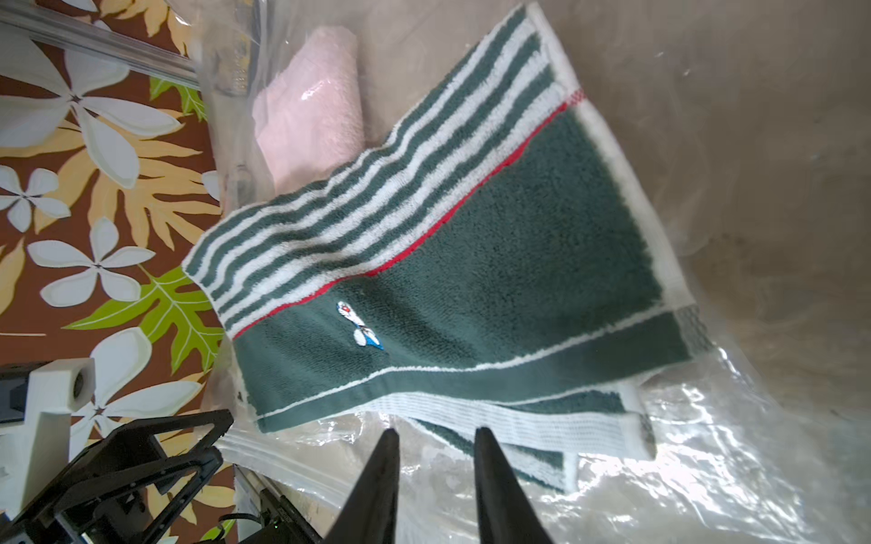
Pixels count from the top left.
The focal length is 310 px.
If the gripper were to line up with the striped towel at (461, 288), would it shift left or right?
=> Right.
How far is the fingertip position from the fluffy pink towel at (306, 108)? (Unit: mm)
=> 266 mm.
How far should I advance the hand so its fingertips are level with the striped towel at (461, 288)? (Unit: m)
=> 0.063 m.
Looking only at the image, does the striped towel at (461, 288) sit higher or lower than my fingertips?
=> Higher.
